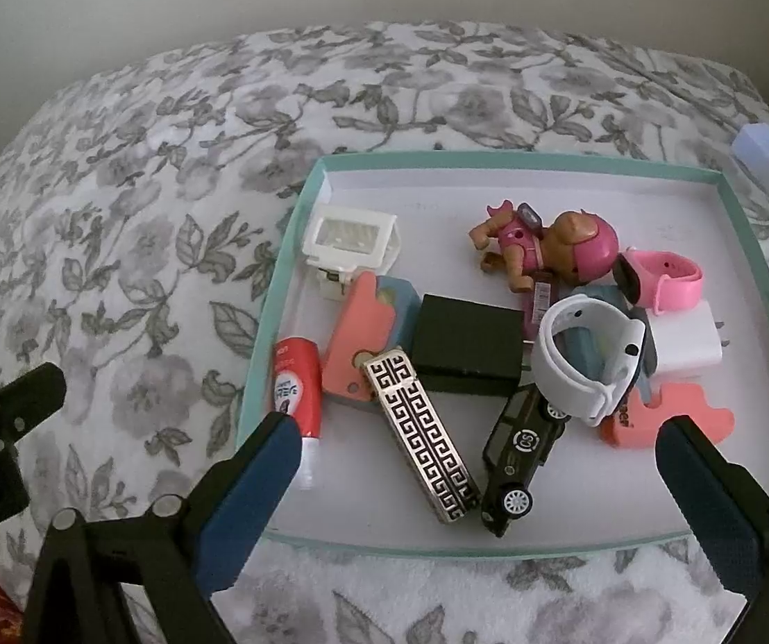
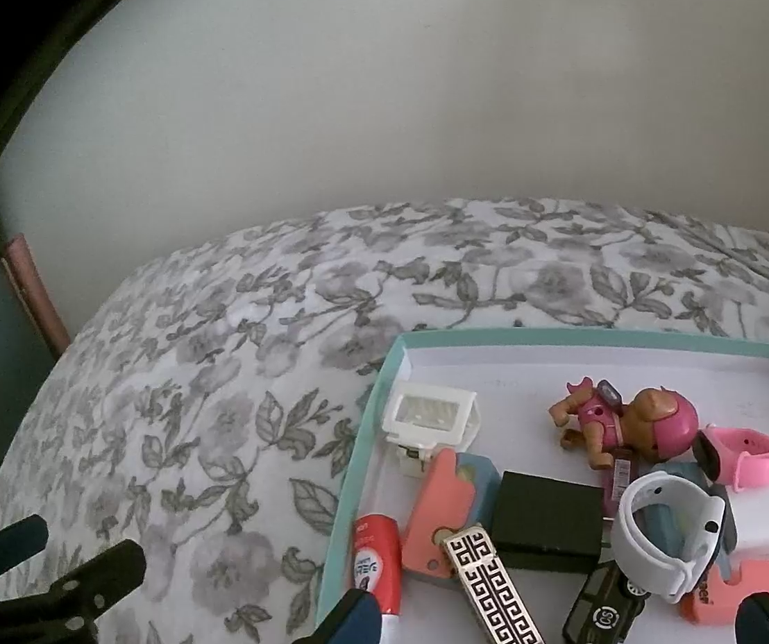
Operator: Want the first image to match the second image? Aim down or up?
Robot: Up.
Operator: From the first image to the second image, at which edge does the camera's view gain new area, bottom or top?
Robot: Top.
